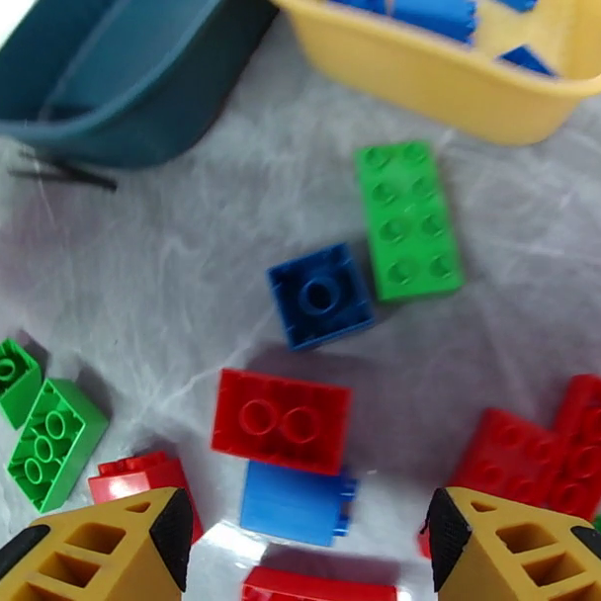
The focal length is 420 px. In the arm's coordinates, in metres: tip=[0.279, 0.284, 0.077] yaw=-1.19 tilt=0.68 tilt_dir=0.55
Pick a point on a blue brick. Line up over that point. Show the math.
Blue brick: at (318, 289)
Where the gripper would land: (332, 470)
Offset right in the image ~ -0.005 m
Offset up in the image ~ 0.066 m
Image right, in the arm's axes = (cos(yaw), sin(yaw)) = (cos(-1.19), sin(-1.19)) = (0.372, -0.928)
Image up, in the arm's axes = (-sin(yaw), cos(yaw)) = (0.928, 0.372)
Move = offset right * image right + offset up * image up = -0.005 * (0.372, -0.928) + 0.066 * (0.928, 0.372) = (0.059, 0.029) m
Goal = tip + move = (0.279, 0.284) + (0.059, 0.029) = (0.338, 0.313) m
Length of the move = sqrt(0.059**2 + 0.029**2) = 0.066 m
Lined up to begin with (within 0.02 m)? 0.066 >= 0.02, so no
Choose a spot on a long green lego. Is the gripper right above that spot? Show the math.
Long green lego: at (414, 255)
Where the gripper would land: (332, 470)
Offset right in the image ~ 0.032 m
Offset up in the image ~ 0.077 m
Image right, in the arm's axes = (cos(yaw), sin(yaw)) = (cos(-1.19), sin(-1.19)) = (0.372, -0.928)
Image up, in the arm's axes = (-sin(yaw), cos(yaw)) = (0.928, 0.372)
Move = offset right * image right + offset up * image up = 0.032 * (0.372, -0.928) + 0.077 * (0.928, 0.372) = (0.083, -0.001) m
Goal = tip + move = (0.279, 0.284) + (0.083, -0.001) = (0.362, 0.283) m
Length of the move = sqrt(0.083**2 + (-0.001)**2) = 0.083 m
Lined up (within 0.02 m)? 0.083 >= 0.02, so no
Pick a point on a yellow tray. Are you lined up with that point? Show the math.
Yellow tray: at (423, 71)
Where the gripper would land: (332, 470)
Offset right in the image ~ 0.041 m
Offset up in the image ~ 0.144 m
Image right, in the arm's axes = (cos(yaw), sin(yaw)) = (cos(-1.19), sin(-1.19)) = (0.372, -0.928)
Image up, in the arm's axes = (-sin(yaw), cos(yaw)) = (0.928, 0.372)
Move = offset right * image right + offset up * image up = 0.041 * (0.372, -0.928) + 0.144 * (0.928, 0.372) = (0.149, 0.016) m
Goal = tip + move = (0.279, 0.284) + (0.149, 0.016) = (0.428, 0.300) m
Length of the move = sqrt(0.149**2 + 0.016**2) = 0.150 m
Lined up (within 0.02 m)? 0.150 >= 0.02, so no
